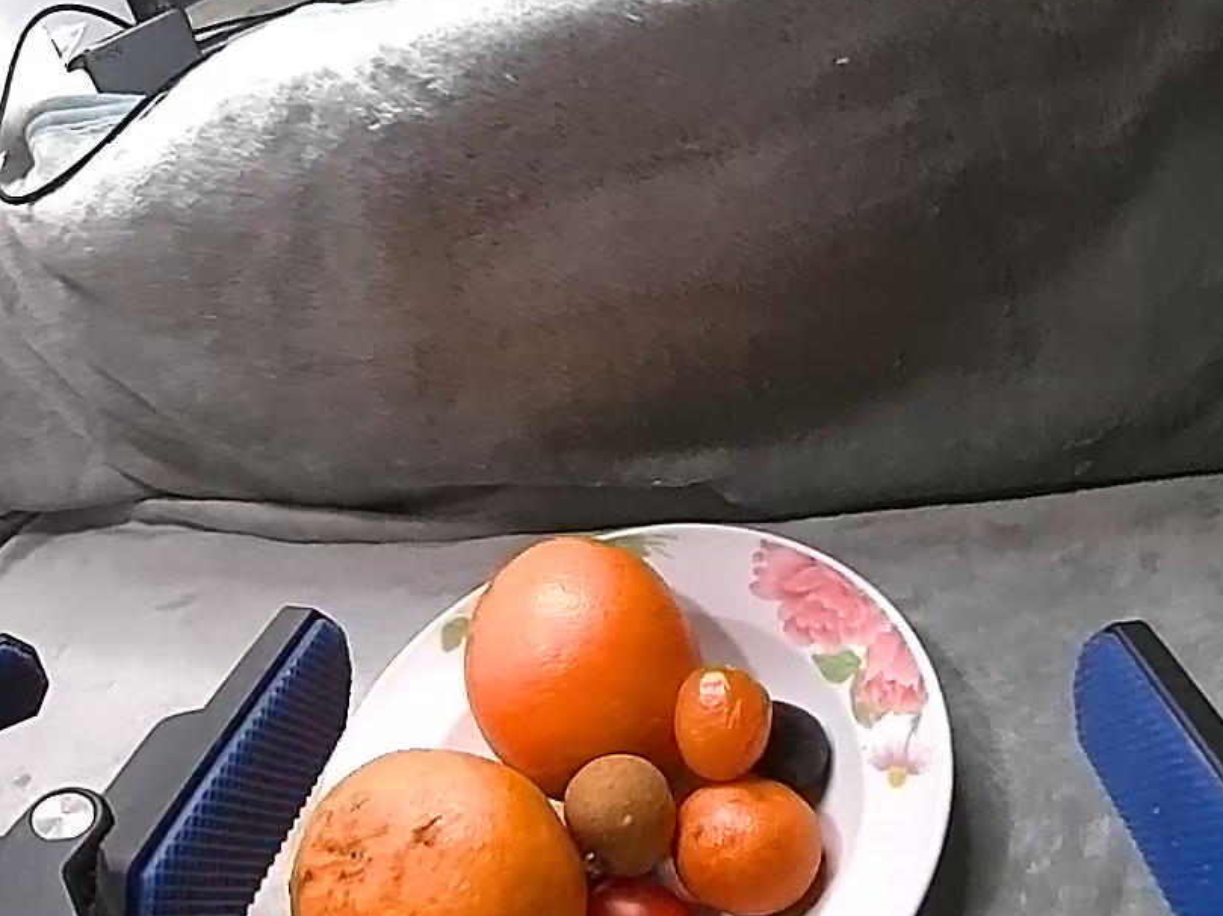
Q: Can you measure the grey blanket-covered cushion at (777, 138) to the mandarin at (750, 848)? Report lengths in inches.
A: Approx. 7.0 inches
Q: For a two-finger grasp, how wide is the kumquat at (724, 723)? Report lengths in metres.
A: Approx. 0.024 metres
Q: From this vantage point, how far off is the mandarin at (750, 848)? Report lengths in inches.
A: Approx. 7.5 inches
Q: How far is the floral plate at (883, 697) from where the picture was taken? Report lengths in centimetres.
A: Approx. 22.8 centimetres
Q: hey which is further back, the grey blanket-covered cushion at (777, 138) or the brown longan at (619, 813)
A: The grey blanket-covered cushion
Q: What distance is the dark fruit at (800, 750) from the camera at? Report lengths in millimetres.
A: Approx. 228 millimetres
